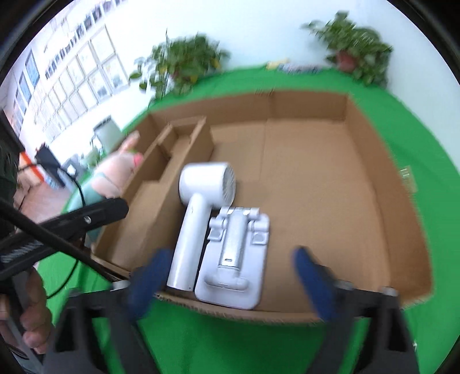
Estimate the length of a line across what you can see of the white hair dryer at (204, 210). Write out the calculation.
Actual size ~ 12.7 cm
Opposite edges: (197, 272), (210, 162)
Size in the image = sqrt((210 - 197)**2 + (272 - 162)**2) = 111 px
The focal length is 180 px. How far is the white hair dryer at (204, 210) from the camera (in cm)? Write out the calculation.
Depth = focal length * actual size / size in the image = 180 * 12.7 / 111 = 20.6 cm
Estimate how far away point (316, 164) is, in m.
0.24
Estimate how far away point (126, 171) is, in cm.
22.1
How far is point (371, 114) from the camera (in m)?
0.33
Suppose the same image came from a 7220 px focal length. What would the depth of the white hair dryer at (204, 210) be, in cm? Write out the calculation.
Depth = focal length * actual size / size in the image = 7220 * 12.7 / 111 = 826.1 cm
